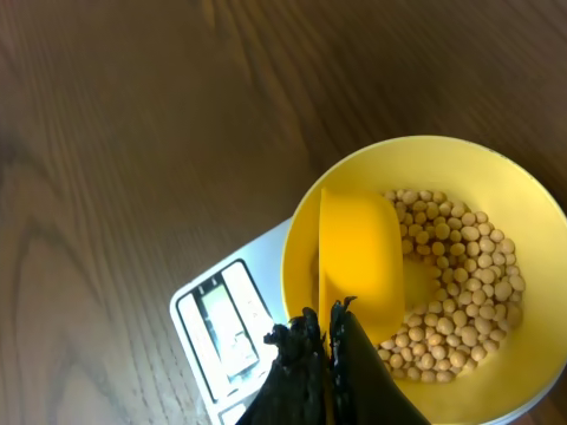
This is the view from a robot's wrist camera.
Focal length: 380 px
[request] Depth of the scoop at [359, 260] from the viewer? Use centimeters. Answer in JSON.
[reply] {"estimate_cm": 12.8}
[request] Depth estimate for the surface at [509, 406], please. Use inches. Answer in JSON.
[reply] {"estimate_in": 5.3}
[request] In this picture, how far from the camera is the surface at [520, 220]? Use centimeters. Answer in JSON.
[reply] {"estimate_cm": 15.9}
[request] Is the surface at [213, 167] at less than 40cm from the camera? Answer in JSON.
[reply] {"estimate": true}
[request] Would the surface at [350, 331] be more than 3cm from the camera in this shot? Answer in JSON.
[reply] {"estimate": true}
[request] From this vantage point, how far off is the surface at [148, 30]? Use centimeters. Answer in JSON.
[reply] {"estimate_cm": 36.3}
